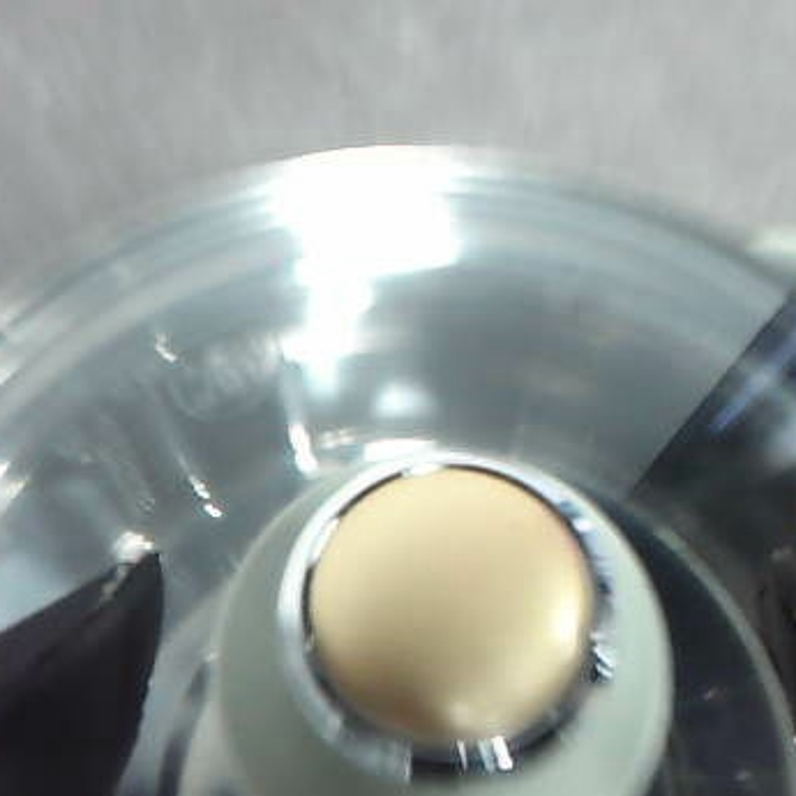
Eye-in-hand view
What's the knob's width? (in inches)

1.5 in

